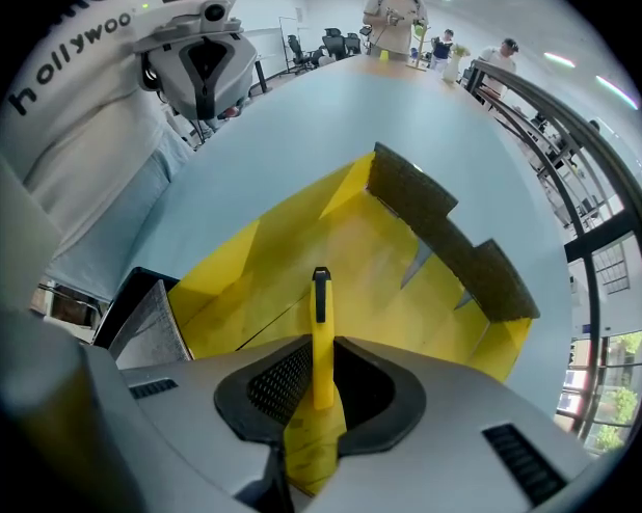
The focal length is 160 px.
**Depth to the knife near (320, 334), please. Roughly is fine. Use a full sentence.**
The z-distance from the camera to the knife near (320, 334) is 11 cm.

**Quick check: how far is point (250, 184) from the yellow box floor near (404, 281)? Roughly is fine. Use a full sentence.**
Point (250, 184) and the yellow box floor near (404, 281) are 21 cm apart.

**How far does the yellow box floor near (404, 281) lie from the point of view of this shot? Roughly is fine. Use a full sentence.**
The distance from the camera to the yellow box floor near (404, 281) is 13 cm.

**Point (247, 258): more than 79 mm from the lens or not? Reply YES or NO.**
YES

